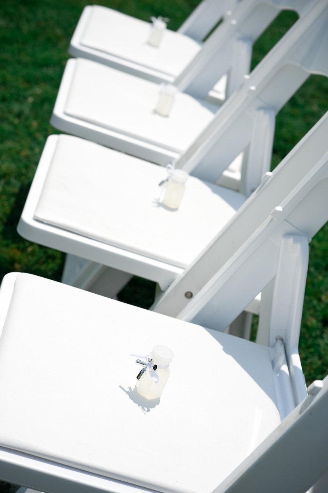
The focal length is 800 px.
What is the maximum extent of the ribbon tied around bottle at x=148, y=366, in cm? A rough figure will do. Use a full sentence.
At its longest, the ribbon tied around bottle at x=148, y=366 measures roughly 5cm.

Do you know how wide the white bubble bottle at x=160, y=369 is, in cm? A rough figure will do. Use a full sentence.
The true width of the white bubble bottle at x=160, y=369 is 4cm.

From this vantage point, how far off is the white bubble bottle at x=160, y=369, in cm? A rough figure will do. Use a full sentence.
The depth at the white bubble bottle at x=160, y=369 is 107cm.

